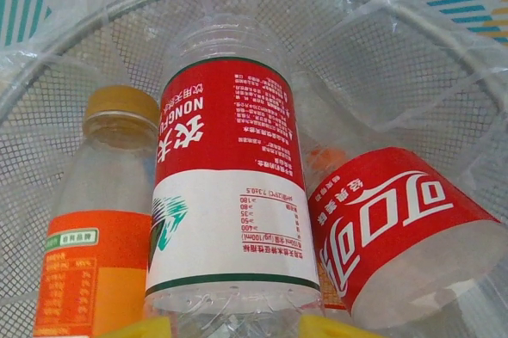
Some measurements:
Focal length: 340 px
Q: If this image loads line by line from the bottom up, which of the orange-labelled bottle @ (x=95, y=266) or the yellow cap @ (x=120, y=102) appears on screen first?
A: the orange-labelled bottle
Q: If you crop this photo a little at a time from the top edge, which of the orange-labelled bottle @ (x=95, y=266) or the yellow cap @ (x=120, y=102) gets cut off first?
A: the yellow cap
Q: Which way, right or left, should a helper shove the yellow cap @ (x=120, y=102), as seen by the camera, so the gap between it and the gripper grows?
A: left
